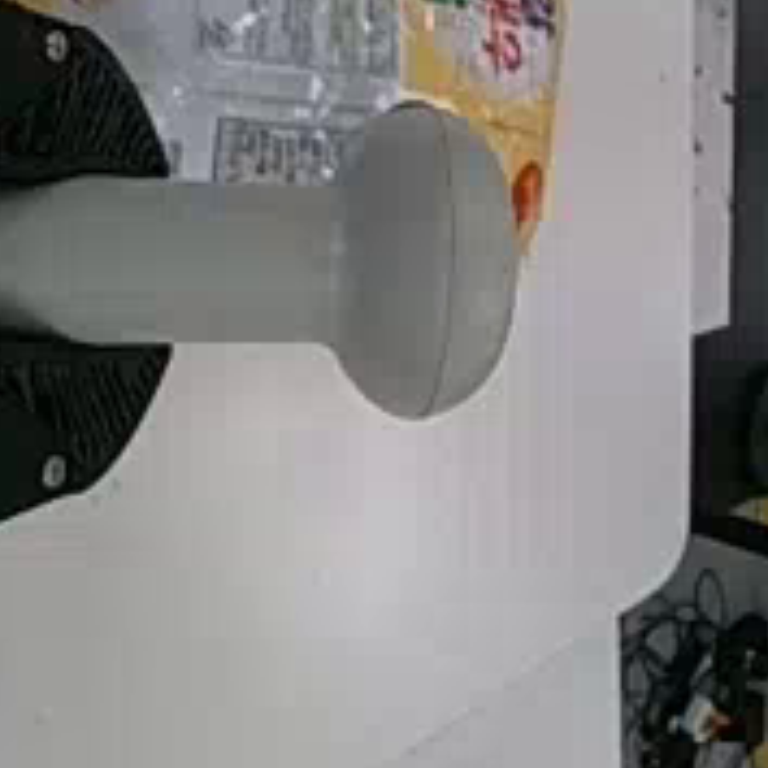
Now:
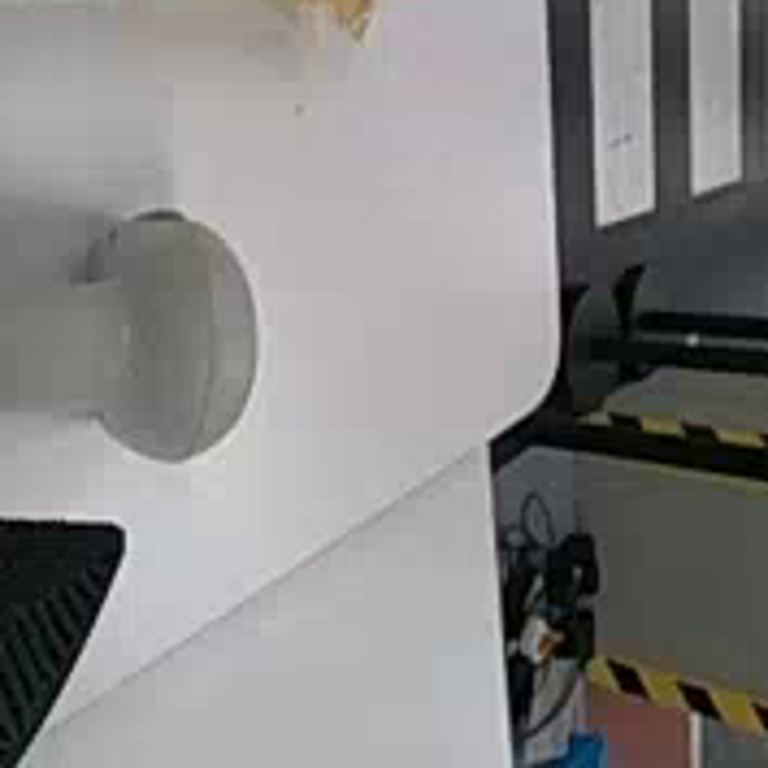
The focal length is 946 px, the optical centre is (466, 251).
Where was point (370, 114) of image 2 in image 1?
[510, 364]
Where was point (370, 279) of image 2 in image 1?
[501, 502]
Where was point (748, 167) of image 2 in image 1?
out of view
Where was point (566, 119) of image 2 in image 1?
out of view
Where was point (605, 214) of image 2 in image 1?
out of view
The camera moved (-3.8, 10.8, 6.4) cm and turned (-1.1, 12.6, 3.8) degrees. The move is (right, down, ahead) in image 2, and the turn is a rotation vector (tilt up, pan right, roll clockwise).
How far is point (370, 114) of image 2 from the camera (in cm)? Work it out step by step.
Match in image 1: (510, 364)
Lens distortion: small
With the camera's turn undone = (510, 364) rotated by (1.1, -12.6, -3.8) degrees = (307, 351)
Shift in y = 351 - 114 = 237 px
Pixels from centre = 351 - 251 = 100 px
Depth = (focal length * move down - pixels from centre * move ahead) / shift = (946 * 10.8 - 100 * 6.4) / 237 = (10216.8 - 640) / 237 = 9576.8 / 237 = 40.4 cm
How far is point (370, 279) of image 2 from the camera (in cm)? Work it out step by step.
Match in image 1: (501, 502)
Lens distortion: small
With the camera's turn undone = (501, 502) rotated by (1.1, -12.6, -3.8) degrees = (308, 490)
Shift in y = 490 - 279 = 211 px
Pixels from centre = 490 - 251 = 239 px
Depth = (focal length * move down - pixels from centre * move ahead) / shift = (946 * 10.8 - 239 * 6.4) / 211 = (10216.8 - 1529.6) / 211 = 8687.2 / 211 = 41.2 cm
